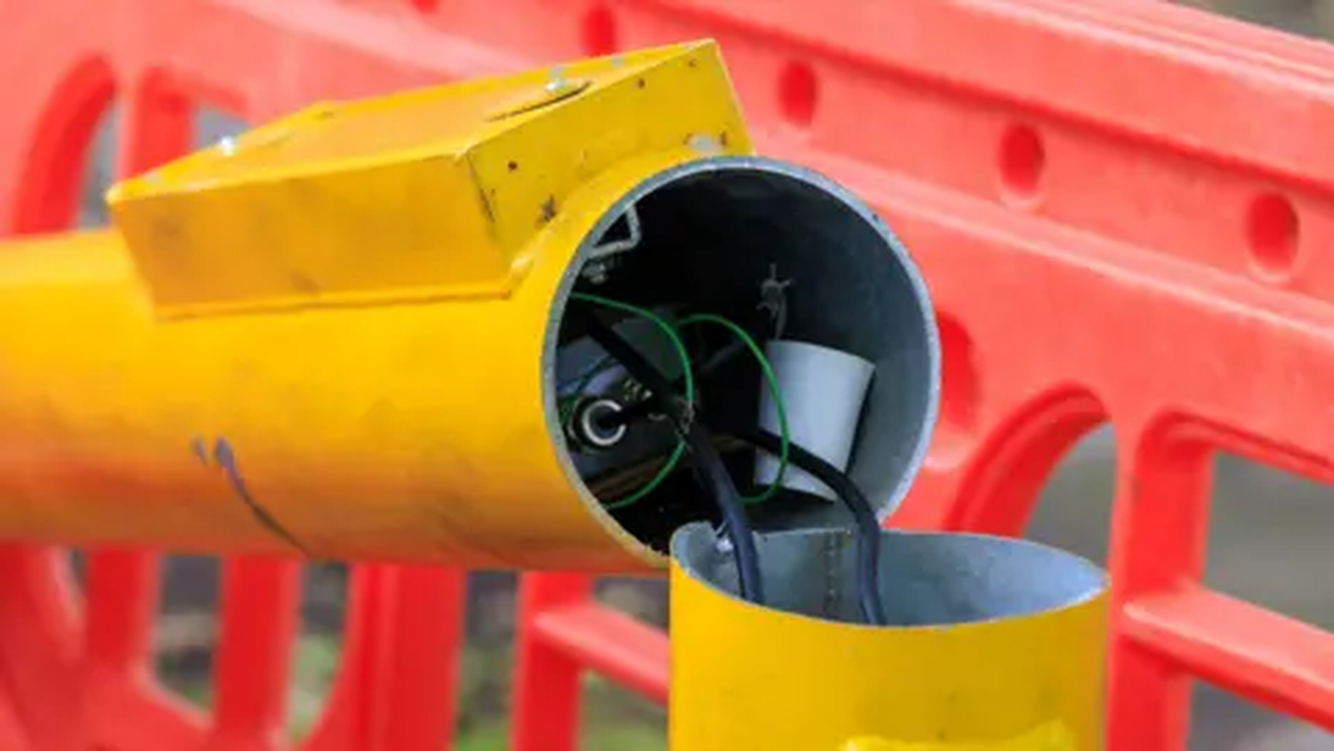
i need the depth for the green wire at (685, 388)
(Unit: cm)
~145.3 cm
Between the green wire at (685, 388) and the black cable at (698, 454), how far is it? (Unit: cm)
~7.2 cm
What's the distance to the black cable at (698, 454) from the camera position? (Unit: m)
~1.385 m
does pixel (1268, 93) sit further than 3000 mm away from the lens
nope
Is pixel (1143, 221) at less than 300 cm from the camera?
yep
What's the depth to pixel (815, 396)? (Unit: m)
~1.431 m
